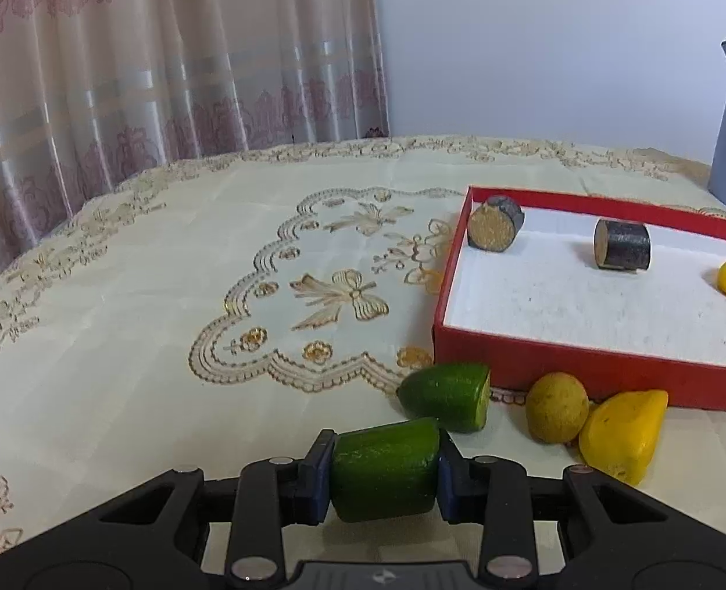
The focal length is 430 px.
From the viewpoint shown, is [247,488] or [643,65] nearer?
[247,488]

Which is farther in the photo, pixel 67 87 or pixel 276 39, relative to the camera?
pixel 276 39

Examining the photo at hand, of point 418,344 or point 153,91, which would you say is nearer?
point 418,344

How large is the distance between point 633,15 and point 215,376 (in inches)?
46.95

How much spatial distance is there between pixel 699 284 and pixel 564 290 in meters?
0.118

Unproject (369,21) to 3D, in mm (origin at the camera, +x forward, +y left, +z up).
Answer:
(1132, -9, 830)

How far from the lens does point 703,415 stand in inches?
6.35

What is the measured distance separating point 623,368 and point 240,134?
3.114 feet

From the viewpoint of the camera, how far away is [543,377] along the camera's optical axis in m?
0.173

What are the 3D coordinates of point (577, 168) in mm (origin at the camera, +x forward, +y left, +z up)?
(464, -254, 157)

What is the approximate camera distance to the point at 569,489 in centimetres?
7.9

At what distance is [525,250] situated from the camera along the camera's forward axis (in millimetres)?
302

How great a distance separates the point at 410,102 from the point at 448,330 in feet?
4.003

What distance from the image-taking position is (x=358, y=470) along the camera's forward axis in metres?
0.120

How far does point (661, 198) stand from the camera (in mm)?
388

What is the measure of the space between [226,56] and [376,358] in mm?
886

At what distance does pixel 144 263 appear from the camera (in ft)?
1.183

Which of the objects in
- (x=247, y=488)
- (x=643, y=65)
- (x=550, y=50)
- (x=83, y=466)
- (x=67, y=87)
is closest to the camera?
(x=247, y=488)

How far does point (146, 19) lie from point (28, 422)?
0.814 metres

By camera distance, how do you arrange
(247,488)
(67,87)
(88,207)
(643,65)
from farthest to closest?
(643,65), (67,87), (88,207), (247,488)

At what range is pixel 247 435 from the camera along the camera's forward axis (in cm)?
19.0

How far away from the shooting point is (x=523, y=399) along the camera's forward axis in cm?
19.0

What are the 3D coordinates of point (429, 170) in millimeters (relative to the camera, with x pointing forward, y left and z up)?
(470, -72, 140)
